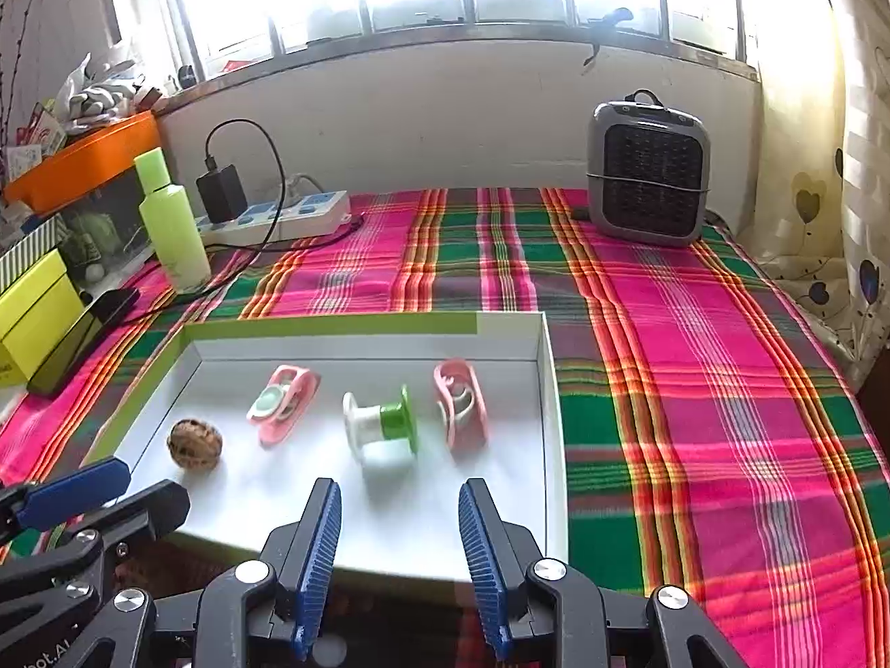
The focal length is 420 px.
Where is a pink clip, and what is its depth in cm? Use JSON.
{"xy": [287, 394], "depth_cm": 22.6}
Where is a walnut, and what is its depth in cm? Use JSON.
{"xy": [196, 444], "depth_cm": 20.4}
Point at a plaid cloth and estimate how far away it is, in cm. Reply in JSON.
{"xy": [729, 471], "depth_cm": 16.2}
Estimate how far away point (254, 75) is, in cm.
47.3
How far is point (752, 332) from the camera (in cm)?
22.9
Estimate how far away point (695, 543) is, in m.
0.144
